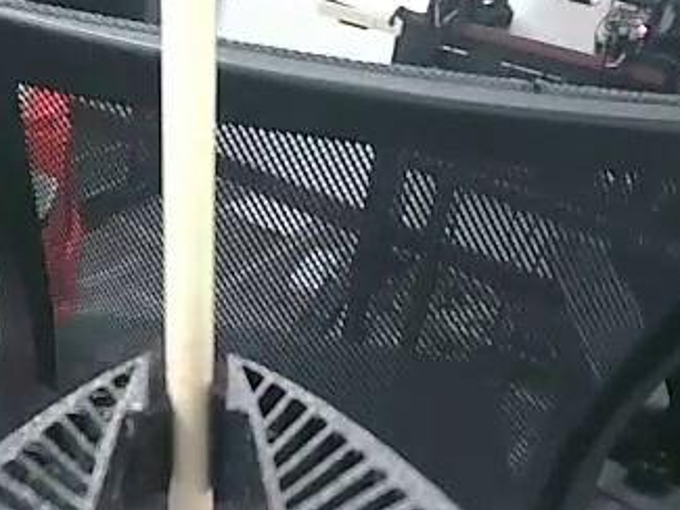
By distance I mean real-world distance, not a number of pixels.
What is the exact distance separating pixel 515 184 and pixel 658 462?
146.9 centimetres

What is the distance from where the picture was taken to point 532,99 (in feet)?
1.32

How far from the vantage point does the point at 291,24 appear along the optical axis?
7.566ft

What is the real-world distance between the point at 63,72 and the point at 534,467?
0.37 metres

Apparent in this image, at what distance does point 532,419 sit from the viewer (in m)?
0.58

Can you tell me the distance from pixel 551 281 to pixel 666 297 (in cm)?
6.5

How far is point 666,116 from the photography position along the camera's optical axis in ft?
1.35

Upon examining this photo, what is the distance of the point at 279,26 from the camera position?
2326 mm

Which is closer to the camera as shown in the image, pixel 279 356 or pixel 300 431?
pixel 300 431

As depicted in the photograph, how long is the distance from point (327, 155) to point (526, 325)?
6.28 inches

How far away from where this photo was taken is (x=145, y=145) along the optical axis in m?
0.46

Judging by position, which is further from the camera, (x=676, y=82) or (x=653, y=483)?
(x=653, y=483)

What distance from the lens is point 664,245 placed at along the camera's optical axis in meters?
0.49

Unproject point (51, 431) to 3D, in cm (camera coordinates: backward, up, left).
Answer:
(-10.4, -2.0, 3.2)

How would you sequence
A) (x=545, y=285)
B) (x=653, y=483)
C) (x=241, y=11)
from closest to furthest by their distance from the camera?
(x=545, y=285) < (x=653, y=483) < (x=241, y=11)

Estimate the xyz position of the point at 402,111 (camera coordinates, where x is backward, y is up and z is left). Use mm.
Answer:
(-407, 61, -27)

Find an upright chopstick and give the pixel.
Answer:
(191, 42)

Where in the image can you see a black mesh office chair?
(530, 249)

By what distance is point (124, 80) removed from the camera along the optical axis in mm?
428
